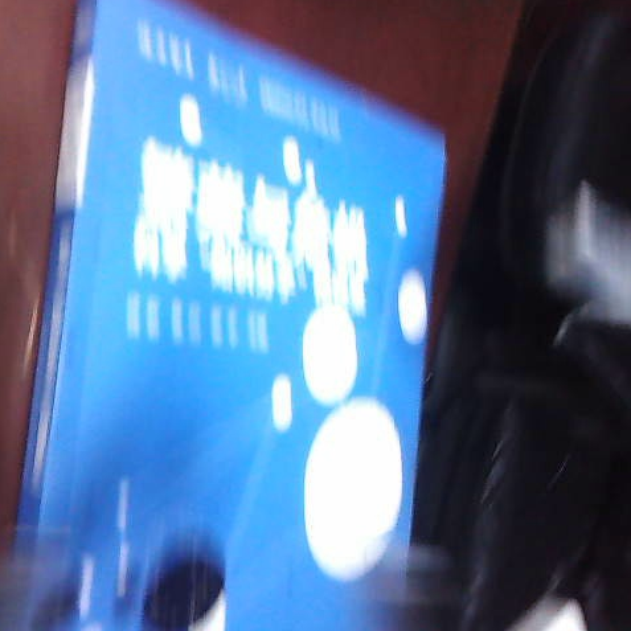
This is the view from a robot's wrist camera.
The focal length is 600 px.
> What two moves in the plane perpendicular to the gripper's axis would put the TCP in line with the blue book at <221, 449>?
0.2 in to the left and 2.2 in down
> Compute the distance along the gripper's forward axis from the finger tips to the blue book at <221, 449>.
3.4 in
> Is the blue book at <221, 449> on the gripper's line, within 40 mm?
no
